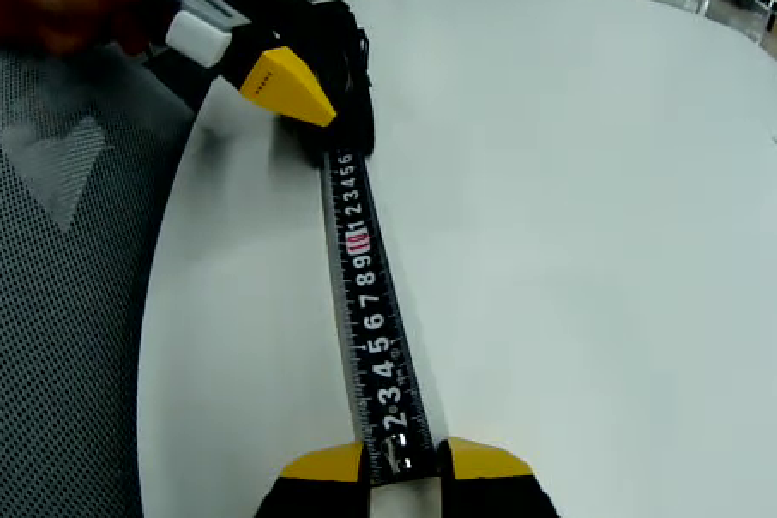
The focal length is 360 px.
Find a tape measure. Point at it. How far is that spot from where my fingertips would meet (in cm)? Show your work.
Where the fingertips would meet: pixel (420, 438), depth ≈ 12.5 cm
Tape measure: pixel (386, 400), depth ≈ 12.2 cm
Forward = object depth - fingertip depth = 12.2 - 12.5 = -0.3 cm
Right of the fingertips ≈ -1.2 cm
Down from the fingertips ≈ -1.7 cm
Distance = √(forward² + right² + down²) = √((-0.3)² + (-1.2)² + (-1.7)²) = 2.1 cm
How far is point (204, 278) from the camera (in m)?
0.17
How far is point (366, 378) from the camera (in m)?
0.13
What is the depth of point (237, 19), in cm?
13.0
